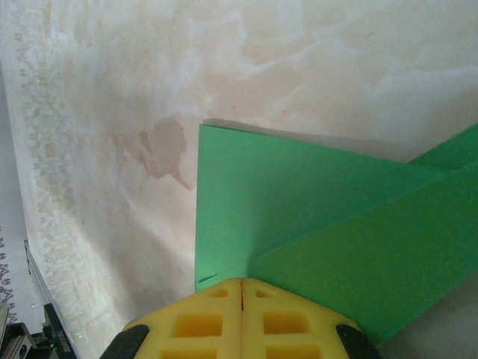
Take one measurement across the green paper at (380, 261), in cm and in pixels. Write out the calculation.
True size ≈ 2.4 cm
Edge pixels: (360, 214), (407, 323)
Size in the image = √((407 − 360)² + (323 − 214)²) = 119 px
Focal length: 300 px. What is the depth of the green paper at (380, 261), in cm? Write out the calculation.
Distance = focal length × true size / size in the image = 300 × 2.4 / 119 = 6.1 cm
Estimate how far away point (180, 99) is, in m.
0.110
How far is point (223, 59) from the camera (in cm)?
9.0
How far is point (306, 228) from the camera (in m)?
0.076
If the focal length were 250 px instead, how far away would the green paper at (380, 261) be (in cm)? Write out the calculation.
Distance = focal length × true size / size in the image = 250 × 2.4 / 119 = 5.0 cm
